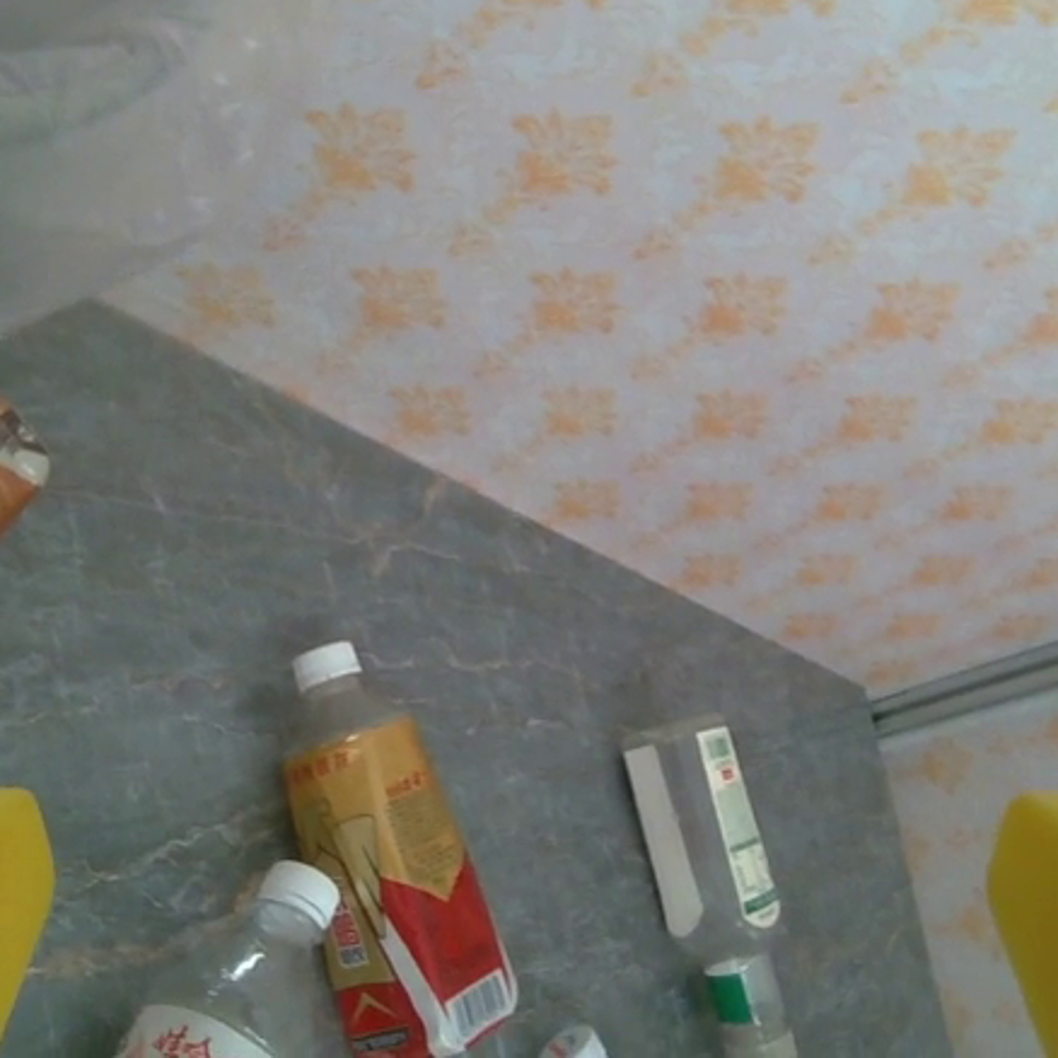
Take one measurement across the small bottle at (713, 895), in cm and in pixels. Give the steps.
Real size ≈ 6.9 cm
Opposite edges: (662, 909), (772, 881)
Size in the image = √((772 - 662)² + (909 - 881)²) = 114 px
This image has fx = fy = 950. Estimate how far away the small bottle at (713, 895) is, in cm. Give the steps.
Depth = focal length · real size / size in the image = 950 · 6.9 / 114 = 57.5 cm
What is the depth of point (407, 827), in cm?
41.4
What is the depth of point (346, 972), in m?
0.41
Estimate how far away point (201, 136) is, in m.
0.19
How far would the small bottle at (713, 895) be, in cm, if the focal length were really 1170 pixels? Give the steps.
Depth = focal length · real size / size in the image = 1170 · 6.9 / 114 = 70.8 cm
